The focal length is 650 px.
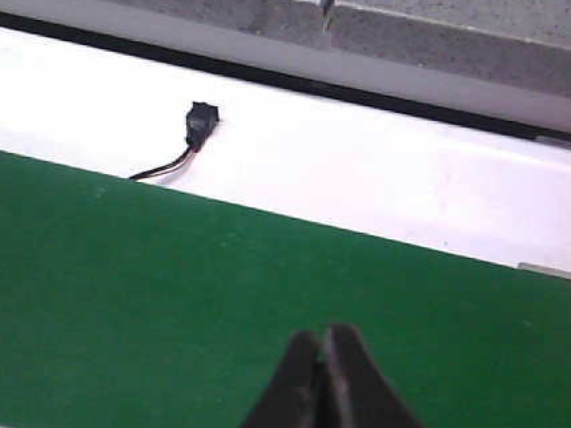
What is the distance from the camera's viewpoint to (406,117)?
52.0 cm

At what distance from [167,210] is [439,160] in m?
0.22

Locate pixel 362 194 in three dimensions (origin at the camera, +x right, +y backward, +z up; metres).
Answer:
(0.056, -0.471, 0.014)

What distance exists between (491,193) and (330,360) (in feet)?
1.32

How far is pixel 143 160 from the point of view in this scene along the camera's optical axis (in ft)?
1.61

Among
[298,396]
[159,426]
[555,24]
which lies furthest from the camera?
[555,24]

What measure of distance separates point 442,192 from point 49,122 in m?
0.30

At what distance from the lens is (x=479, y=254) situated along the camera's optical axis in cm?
44.0

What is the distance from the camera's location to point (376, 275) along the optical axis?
347 mm

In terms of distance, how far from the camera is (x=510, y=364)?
318 mm

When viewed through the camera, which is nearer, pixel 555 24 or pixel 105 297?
pixel 105 297

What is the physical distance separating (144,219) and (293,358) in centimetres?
27.9

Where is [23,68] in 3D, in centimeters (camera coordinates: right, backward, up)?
(-21.5, -55.1, 12.0)

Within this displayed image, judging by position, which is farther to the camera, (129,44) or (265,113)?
(129,44)

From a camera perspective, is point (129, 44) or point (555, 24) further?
point (129, 44)

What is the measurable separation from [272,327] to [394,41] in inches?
9.40

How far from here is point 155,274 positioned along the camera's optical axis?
34.7 cm

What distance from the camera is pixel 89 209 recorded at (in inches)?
14.60

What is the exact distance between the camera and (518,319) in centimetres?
33.2

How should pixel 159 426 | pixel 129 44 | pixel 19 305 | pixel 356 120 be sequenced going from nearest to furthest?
pixel 159 426
pixel 19 305
pixel 356 120
pixel 129 44

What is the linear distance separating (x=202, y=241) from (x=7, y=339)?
0.10 m

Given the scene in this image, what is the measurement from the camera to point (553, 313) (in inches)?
13.17

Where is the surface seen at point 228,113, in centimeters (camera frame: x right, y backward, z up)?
(-4.5, -52.0, 8.0)
